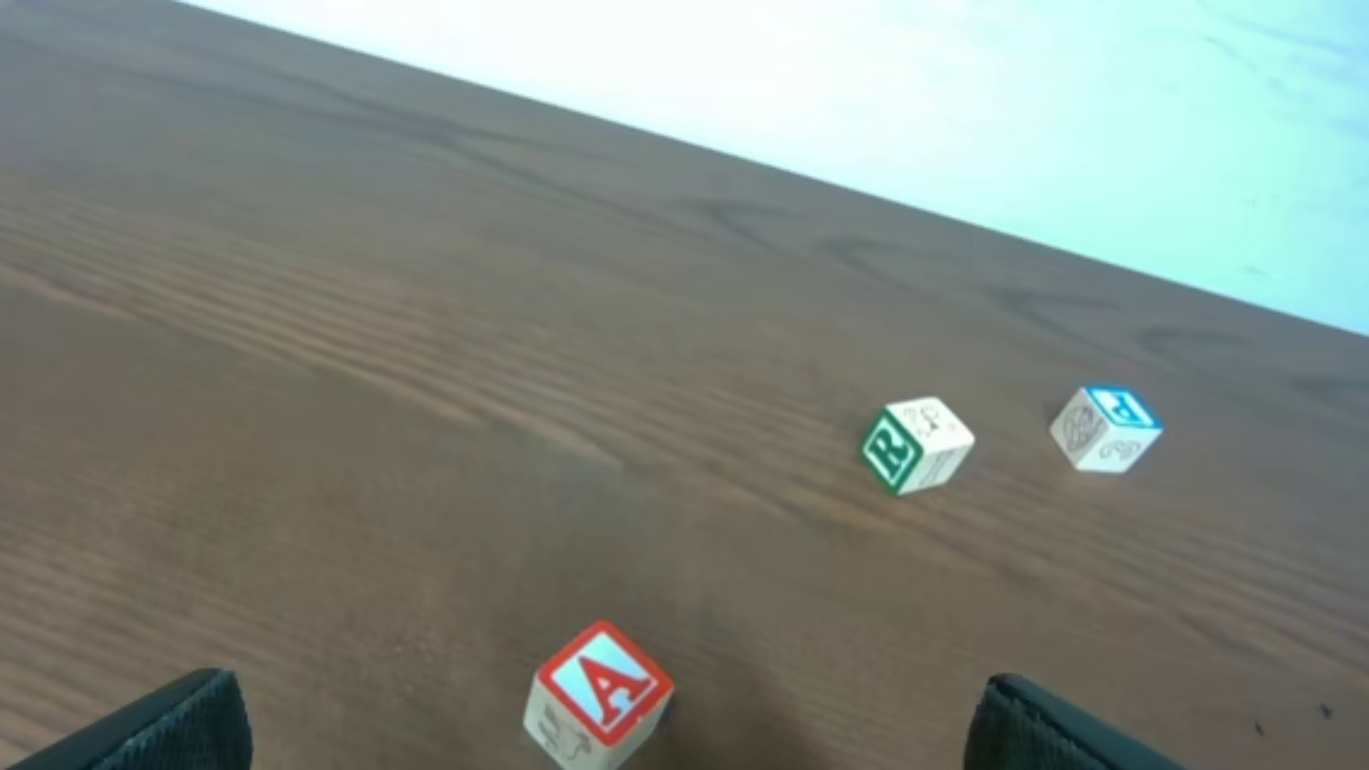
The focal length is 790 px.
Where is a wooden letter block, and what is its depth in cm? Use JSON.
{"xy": [1106, 427], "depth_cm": 36.4}
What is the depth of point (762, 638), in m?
0.28
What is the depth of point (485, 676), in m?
0.25
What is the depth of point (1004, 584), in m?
0.32
